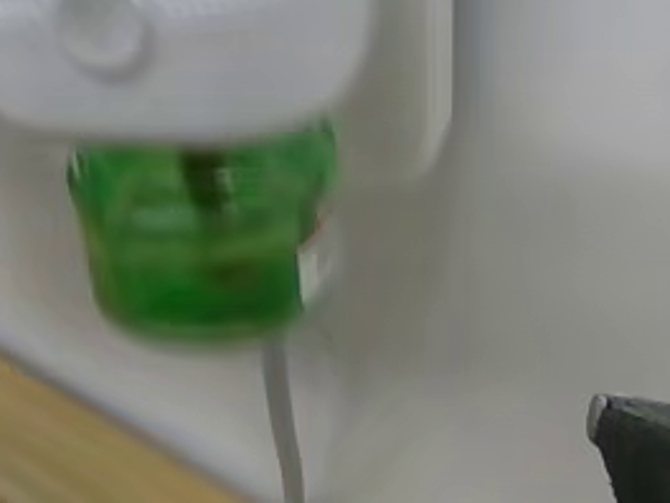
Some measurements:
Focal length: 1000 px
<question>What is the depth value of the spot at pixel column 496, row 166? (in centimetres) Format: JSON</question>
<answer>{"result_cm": 25.6}</answer>
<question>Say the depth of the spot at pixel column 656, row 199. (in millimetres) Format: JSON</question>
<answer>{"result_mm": 237}</answer>
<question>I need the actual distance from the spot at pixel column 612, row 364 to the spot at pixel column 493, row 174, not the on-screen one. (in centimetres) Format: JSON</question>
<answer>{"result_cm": 5.9}</answer>
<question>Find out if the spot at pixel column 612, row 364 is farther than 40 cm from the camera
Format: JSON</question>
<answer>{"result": false}</answer>
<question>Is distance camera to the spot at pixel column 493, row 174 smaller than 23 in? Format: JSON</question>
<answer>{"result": true}</answer>
